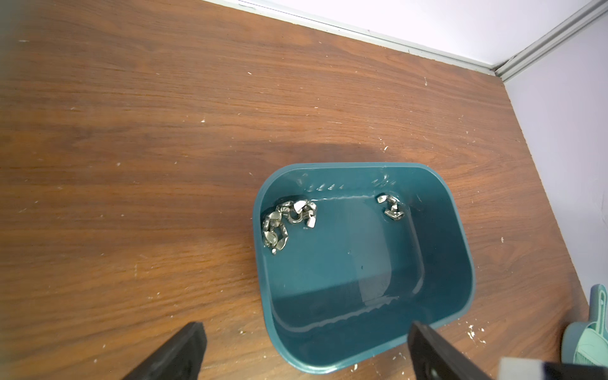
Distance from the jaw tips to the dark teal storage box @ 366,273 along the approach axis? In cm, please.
Approx. 14.1 centimetres.

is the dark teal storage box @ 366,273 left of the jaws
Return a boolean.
False

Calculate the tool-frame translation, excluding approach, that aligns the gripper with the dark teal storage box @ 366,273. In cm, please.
Right by 7.7 centimetres, down by 10.3 centimetres.

